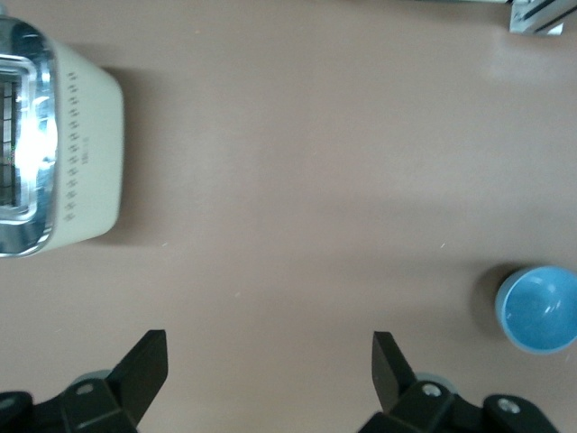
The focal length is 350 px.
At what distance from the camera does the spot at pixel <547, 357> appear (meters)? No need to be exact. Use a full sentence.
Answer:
The spot at pixel <547, 357> appears at a camera distance of 0.58 m.
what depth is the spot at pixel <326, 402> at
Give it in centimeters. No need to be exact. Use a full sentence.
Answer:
The spot at pixel <326, 402> is at a depth of 58 cm.
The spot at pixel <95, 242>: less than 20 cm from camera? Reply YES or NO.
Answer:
NO.
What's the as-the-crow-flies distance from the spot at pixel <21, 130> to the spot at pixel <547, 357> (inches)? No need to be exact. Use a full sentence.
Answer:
The distance separating the spot at pixel <21, 130> and the spot at pixel <547, 357> is roughly 32 in.
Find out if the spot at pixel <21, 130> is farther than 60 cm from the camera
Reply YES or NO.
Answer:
NO.
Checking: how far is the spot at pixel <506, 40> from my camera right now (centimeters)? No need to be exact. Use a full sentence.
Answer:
The camera sees the spot at pixel <506, 40> at a depth of 54 cm.
